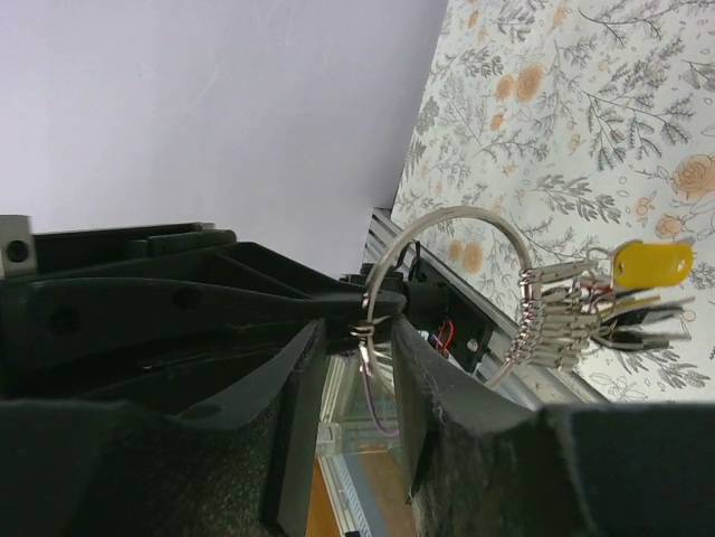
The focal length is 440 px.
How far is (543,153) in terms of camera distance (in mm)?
440

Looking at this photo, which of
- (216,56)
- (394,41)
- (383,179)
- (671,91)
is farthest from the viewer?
(383,179)

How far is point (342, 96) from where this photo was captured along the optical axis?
0.724 metres

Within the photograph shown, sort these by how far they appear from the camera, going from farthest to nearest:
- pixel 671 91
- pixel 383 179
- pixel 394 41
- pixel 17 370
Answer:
pixel 383 179, pixel 394 41, pixel 671 91, pixel 17 370

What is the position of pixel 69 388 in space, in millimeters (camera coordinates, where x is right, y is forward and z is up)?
(-80, 119, -32)

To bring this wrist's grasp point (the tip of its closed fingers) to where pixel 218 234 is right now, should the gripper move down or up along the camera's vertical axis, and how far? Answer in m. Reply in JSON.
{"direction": "up", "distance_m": 0.035}

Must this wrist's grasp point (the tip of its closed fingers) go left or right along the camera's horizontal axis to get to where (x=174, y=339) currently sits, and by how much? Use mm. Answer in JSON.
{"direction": "left", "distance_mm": 58}

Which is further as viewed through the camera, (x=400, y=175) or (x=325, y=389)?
(x=325, y=389)

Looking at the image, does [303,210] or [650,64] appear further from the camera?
[303,210]

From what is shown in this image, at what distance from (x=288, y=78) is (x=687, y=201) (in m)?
0.575

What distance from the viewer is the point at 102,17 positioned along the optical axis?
584mm

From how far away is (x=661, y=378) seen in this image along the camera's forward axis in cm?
31.3

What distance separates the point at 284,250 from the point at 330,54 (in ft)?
1.116

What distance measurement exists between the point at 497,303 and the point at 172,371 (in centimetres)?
40.9

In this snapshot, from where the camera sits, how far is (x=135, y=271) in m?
0.142

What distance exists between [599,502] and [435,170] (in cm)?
63.4

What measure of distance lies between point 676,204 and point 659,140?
0.175 ft

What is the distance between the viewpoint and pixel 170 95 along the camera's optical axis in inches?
25.54

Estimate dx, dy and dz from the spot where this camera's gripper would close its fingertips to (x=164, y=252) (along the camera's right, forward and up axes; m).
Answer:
(-0.072, 0.011, 0.026)

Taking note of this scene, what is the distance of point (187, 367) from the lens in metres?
0.136

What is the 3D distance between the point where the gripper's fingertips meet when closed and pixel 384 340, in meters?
0.018

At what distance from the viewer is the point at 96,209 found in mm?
686

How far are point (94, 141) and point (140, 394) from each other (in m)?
0.656

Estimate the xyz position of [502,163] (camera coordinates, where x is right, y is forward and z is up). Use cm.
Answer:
(16.1, 49.8, 12.5)

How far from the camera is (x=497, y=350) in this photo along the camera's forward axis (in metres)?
0.477

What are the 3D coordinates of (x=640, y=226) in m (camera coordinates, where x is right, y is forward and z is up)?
(0.218, 0.338, 0.037)

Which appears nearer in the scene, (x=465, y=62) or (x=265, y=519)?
(x=265, y=519)
